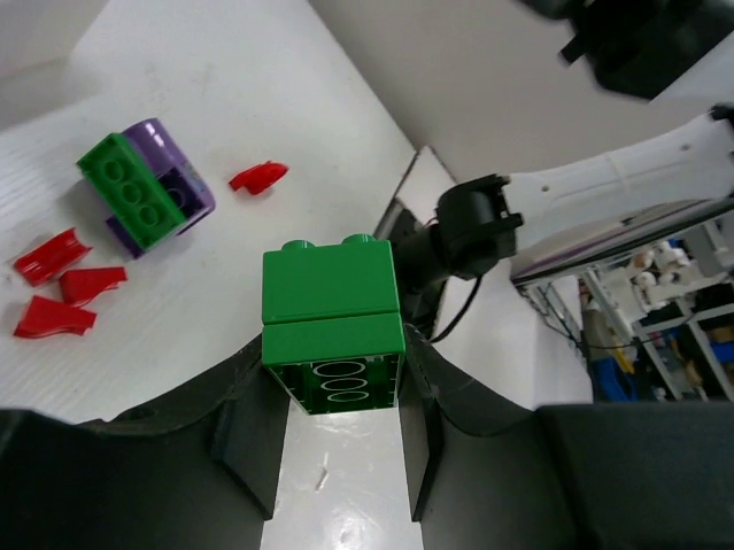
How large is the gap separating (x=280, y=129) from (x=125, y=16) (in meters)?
0.158

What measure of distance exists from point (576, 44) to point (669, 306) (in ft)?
13.178

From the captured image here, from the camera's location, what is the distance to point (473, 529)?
59 millimetres

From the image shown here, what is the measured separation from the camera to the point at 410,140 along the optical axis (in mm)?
748

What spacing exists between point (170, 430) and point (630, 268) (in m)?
1.425

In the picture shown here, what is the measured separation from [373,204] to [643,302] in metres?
1.078

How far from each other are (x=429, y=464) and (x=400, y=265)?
1.396ft

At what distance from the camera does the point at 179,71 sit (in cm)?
38.9

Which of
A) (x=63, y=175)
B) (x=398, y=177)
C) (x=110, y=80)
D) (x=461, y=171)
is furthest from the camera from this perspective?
(x=461, y=171)

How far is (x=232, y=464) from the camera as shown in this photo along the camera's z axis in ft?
0.245

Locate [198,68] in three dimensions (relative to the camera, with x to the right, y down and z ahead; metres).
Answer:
(-0.153, -0.188, 0.409)

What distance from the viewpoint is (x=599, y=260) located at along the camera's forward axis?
726 millimetres

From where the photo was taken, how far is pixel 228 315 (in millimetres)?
332

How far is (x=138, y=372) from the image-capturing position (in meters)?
0.269

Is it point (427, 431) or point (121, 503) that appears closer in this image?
point (121, 503)

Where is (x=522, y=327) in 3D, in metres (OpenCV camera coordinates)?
(0.262, 0.089, 0.755)

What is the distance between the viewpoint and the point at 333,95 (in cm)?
57.7

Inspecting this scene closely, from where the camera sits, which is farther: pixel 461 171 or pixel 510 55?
pixel 461 171

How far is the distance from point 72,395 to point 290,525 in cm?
16.2

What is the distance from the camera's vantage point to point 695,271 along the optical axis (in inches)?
42.25

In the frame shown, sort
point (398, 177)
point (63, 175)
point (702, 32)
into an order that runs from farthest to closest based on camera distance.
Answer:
1. point (398, 177)
2. point (63, 175)
3. point (702, 32)

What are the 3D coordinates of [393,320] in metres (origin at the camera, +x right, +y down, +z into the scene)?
(0.006, 0.011, 0.106)

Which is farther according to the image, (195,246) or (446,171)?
(446,171)
